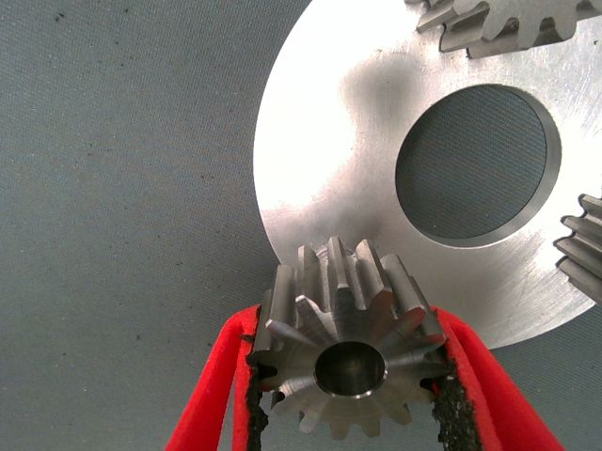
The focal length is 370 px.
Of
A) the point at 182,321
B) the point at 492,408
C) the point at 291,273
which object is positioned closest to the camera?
the point at 492,408

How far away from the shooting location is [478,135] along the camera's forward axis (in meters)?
0.12

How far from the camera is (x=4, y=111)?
0.369ft

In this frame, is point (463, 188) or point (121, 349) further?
point (121, 349)

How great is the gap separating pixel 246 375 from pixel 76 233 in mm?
90

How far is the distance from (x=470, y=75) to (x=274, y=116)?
0.188 ft

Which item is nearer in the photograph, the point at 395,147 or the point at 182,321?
the point at 395,147

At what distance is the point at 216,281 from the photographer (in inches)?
5.26

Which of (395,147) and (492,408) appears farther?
(395,147)

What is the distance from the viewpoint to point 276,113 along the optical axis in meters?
0.11

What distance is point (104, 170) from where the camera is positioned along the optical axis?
4.69 inches

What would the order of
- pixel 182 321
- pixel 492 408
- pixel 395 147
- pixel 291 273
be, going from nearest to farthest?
pixel 492 408 → pixel 291 273 → pixel 395 147 → pixel 182 321

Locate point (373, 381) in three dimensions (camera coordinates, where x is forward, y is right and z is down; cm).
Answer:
(8.1, 1.5, 3.3)

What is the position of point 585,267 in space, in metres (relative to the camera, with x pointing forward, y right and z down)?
(0.111, 0.085, 0.011)

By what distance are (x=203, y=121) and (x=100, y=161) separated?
37 mm

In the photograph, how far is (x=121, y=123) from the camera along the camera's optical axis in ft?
0.37

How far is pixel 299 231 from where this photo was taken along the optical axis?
120mm

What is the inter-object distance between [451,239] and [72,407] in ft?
0.55

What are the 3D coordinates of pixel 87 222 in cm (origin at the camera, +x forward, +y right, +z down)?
(12.5, -7.5, -0.3)

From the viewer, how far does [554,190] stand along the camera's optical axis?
11.6 centimetres

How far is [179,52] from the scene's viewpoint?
10.7cm

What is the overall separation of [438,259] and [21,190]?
5.59 inches

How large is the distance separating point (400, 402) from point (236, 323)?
1.61 inches
